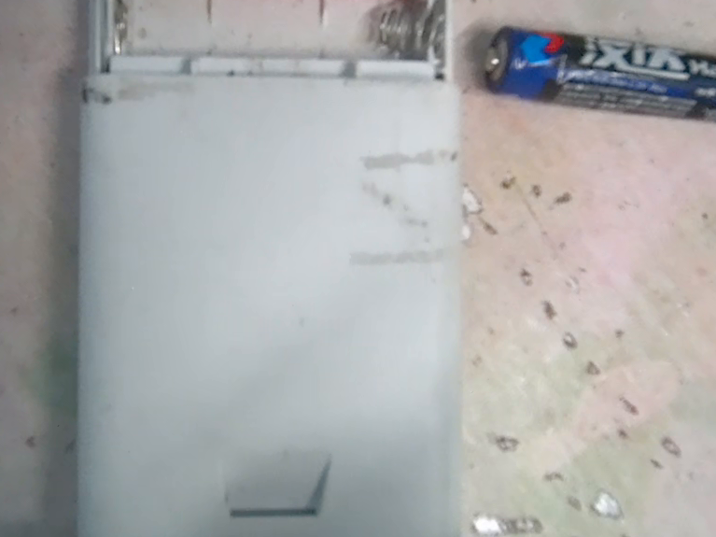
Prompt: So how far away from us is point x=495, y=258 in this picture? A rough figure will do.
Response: 4 inches.

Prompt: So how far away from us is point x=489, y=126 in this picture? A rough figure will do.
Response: 4 inches.

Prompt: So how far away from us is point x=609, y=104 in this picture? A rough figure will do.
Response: 4 inches.

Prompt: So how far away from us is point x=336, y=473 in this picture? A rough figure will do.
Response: 3 inches.

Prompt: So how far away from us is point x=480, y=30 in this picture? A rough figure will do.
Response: 4 inches.

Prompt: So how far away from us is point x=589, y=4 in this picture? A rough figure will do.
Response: 4 inches.

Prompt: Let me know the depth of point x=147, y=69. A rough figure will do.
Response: 3 inches.

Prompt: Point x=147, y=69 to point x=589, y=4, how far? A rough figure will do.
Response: 3 inches.

